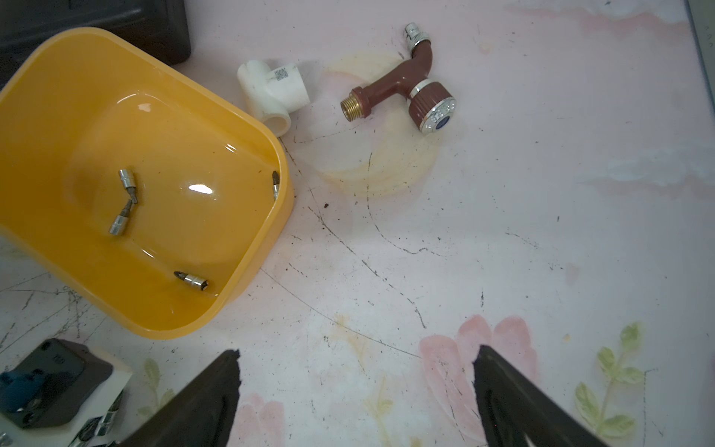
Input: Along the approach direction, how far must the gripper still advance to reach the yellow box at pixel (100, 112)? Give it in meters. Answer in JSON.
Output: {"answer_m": 0.209}
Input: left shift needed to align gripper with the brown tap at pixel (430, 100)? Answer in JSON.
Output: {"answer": false}
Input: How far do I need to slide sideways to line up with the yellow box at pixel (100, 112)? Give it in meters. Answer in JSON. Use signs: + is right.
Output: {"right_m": -0.262}
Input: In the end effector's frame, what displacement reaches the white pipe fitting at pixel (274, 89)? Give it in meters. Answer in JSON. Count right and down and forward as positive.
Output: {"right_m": -0.075, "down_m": -0.084, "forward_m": 0.190}
